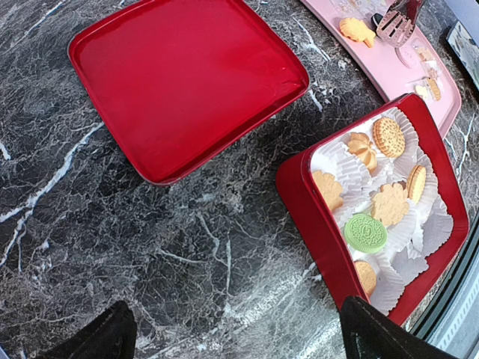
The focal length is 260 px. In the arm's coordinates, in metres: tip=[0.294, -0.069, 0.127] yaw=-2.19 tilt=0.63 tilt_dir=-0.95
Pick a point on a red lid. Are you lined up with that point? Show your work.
Red lid: pixel (180, 75)
Going straight down, the gripper lands at: (206, 269)
Offset right in the picture ~ -0.026 m
Offset up in the picture ~ 0.172 m
Picture right, in the arm's axes = (cos(yaw), sin(yaw)) = (cos(-2.19), sin(-2.19)) = (-0.580, -0.814)
Picture up, in the arm's axes = (-sin(yaw), cos(yaw)) = (0.814, -0.580)
Move = offset right * picture right + offset up * picture up = -0.026 * (-0.580, -0.814) + 0.172 * (0.814, -0.580) = (0.155, -0.079) m
Goal = tip + move = (0.294, -0.069) + (0.155, -0.079) = (0.449, -0.148) m
Length of the move = sqrt(0.155**2 + (-0.079)**2) = 0.174 m
Lined up (within 0.02 m)? 0.174 >= 0.02, so no
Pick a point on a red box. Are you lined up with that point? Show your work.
Red box: pixel (301, 197)
Going straight down, the gripper lands at: (206, 269)
Offset right in the picture ~ 0.068 m
Offset up in the picture ~ 0.056 m
Picture right, in the arm's axes = (cos(yaw), sin(yaw)) = (cos(-2.19), sin(-2.19)) = (-0.580, -0.814)
Picture up, in the arm's axes = (-sin(yaw), cos(yaw)) = (0.814, -0.580)
Move = offset right * picture right + offset up * picture up = 0.068 * (-0.580, -0.814) + 0.056 * (0.814, -0.580) = (0.006, -0.088) m
Goal = tip + move = (0.294, -0.069) + (0.006, -0.088) = (0.300, -0.157) m
Length of the move = sqrt(0.006**2 + (-0.088)**2) = 0.088 m
Lined up (within 0.02 m)? 0.088 >= 0.02, so no
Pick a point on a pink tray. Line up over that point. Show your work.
Pink tray: pixel (390, 75)
Going straight down, the gripper lands at: (206, 269)
Offset right in the picture ~ 0.241 m
Offset up in the picture ~ 0.222 m
Picture right, in the arm's axes = (cos(yaw), sin(yaw)) = (cos(-2.19), sin(-2.19)) = (-0.580, -0.814)
Picture up, in the arm's axes = (-sin(yaw), cos(yaw)) = (0.814, -0.580)
Move = offset right * picture right + offset up * picture up = 0.241 * (-0.580, -0.814) + 0.222 * (0.814, -0.580) = (0.041, -0.325) m
Goal = tip + move = (0.294, -0.069) + (0.041, -0.325) = (0.335, -0.394) m
Length of the move = sqrt(0.041**2 + (-0.325)**2) = 0.328 m
Lined up to begin with (within 0.02 m)? 0.328 >= 0.02, so no
